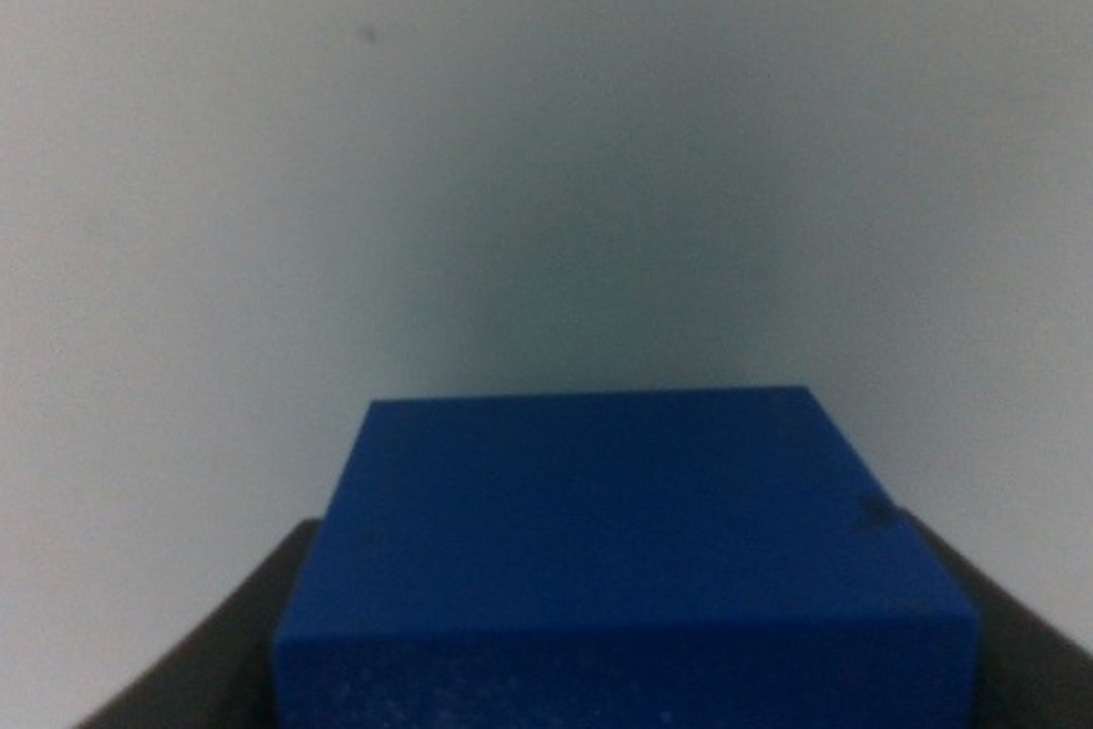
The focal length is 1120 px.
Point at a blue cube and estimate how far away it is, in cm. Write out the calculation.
Location: (625, 581)
Edges: (303, 577), (948, 577)
Apparent size = 948 - 303 = 645 px
True size ≈ 5.5 cm
Distance from the camera = focal length * true size / apparent size = 1120 * 5.5 / 645 = 9.6 cm
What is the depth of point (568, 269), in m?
0.14
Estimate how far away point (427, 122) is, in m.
0.13
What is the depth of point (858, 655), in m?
0.09
